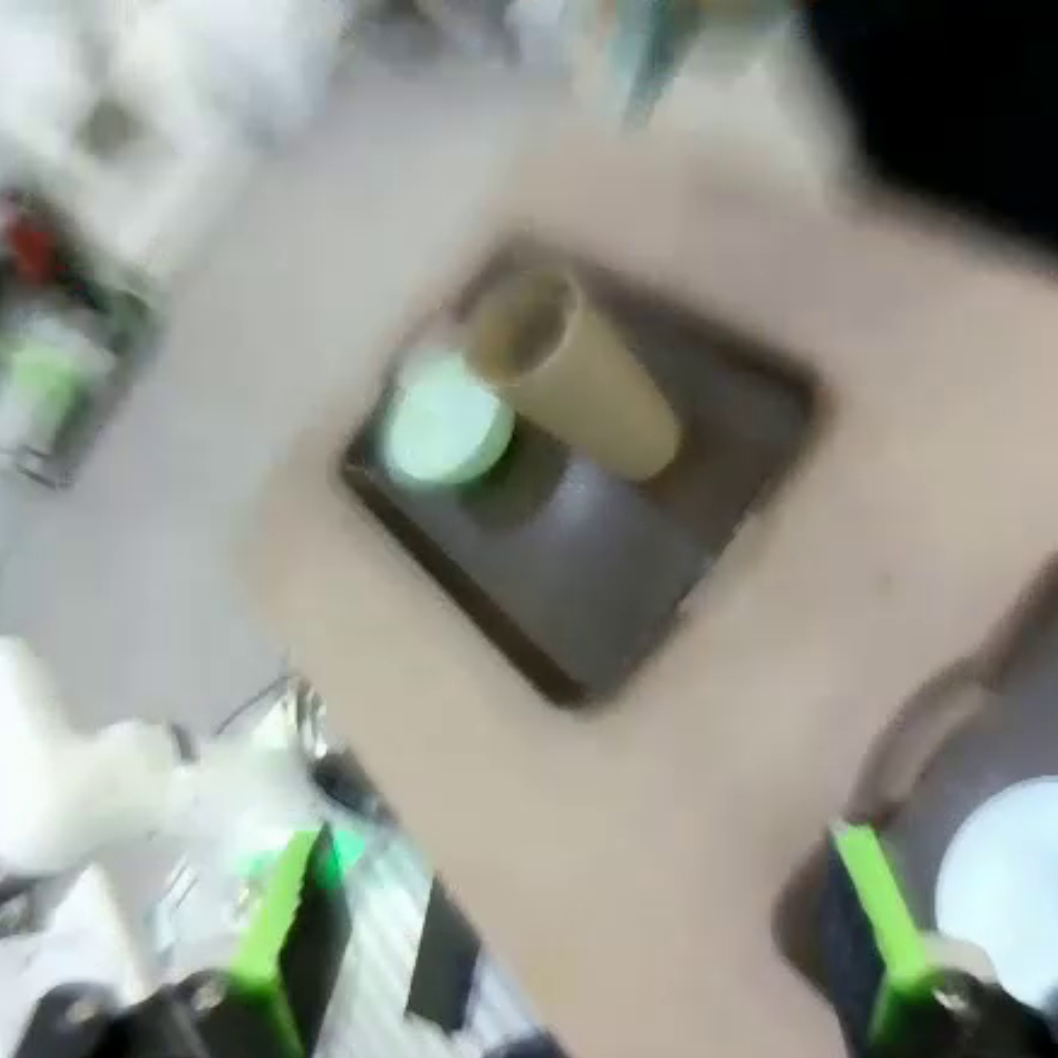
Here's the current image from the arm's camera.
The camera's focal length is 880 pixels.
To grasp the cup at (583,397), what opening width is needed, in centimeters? 7 centimetres
